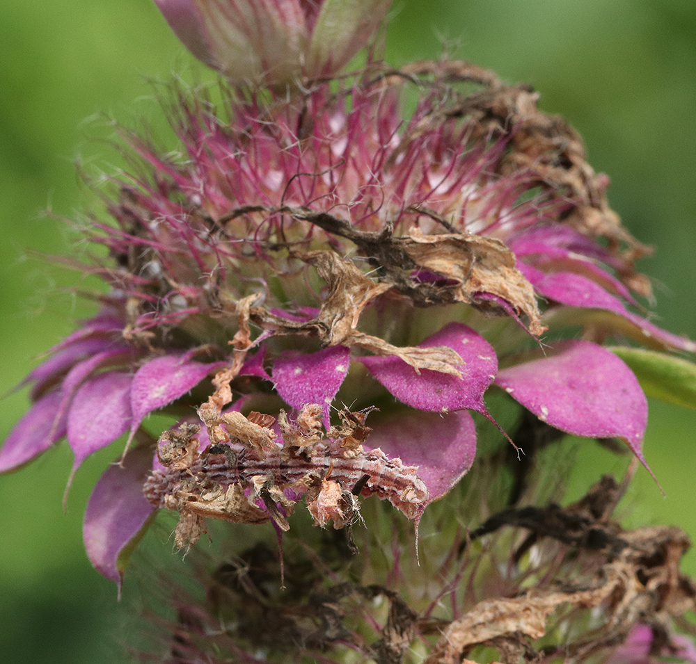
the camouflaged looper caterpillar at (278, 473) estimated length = 1.4cm
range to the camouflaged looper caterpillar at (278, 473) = 6.6cm
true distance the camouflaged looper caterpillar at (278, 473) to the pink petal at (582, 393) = 1.8cm
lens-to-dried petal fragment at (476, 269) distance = 7.1cm
